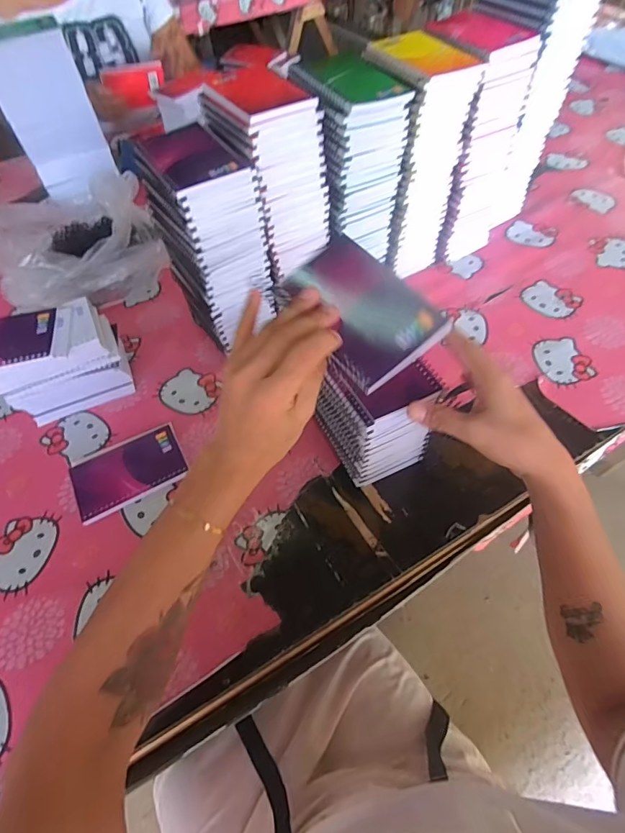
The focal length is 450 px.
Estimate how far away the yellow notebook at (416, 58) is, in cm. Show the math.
Edge pixels: (377, 40), (475, 85)
Physical size ≈ 12.8 cm
Apparent size = √((475 − 377)² + (85 − 40)²) = 108 px
Distance = focal length × physical size ÷ apparent size = 450 × 12.8 ÷ 108 = 53.3 cm
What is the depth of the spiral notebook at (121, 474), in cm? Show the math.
Edge pixels: (75, 499), (179, 446)
Physical size ≈ 14.1 cm
Apparent size = √((179 − 75)² + (499 − 446)²) = 117 px
Distance = focal length × physical size ÷ apparent size = 450 × 14.1 ÷ 117 = 54.2 cm
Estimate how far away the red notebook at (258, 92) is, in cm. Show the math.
Edge pixels: (203, 112), (298, 86)
Physical size ≈ 10.7 cm
Apparent size = √((298 − 203)² + (112 − 86)²) = 98 px
Distance = focal length × physical size ÷ apparent size = 450 × 10.7 ÷ 98 = 49.1 cm
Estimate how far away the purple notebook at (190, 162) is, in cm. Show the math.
Edge pixels: (141, 176), (226, 148)
Physical size ≈ 9.5 cm
Apparent size = √((226 − 141)² + (176 − 148)²) = 89 px
Distance = focal length × physical size ÷ apparent size = 450 × 9.5 ÷ 89 = 48.0 cm
